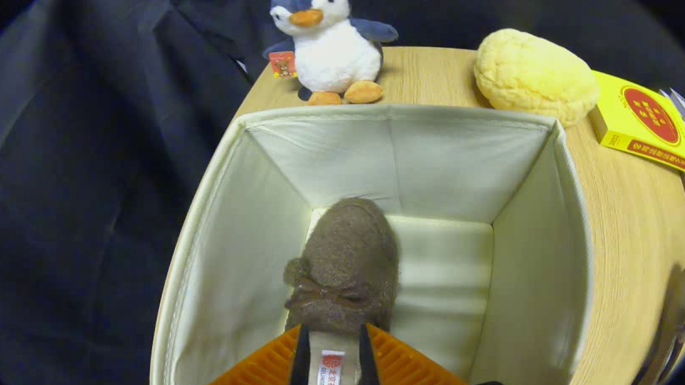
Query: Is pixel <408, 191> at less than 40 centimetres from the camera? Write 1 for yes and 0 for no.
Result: 1
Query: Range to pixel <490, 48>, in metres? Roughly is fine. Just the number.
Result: 0.27
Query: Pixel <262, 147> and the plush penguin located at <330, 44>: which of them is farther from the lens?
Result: plush penguin located at <330, 44>
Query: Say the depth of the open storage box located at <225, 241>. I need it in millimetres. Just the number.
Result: 158
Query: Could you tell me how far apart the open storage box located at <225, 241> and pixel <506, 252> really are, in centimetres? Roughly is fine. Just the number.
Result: 21
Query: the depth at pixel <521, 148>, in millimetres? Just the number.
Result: 141
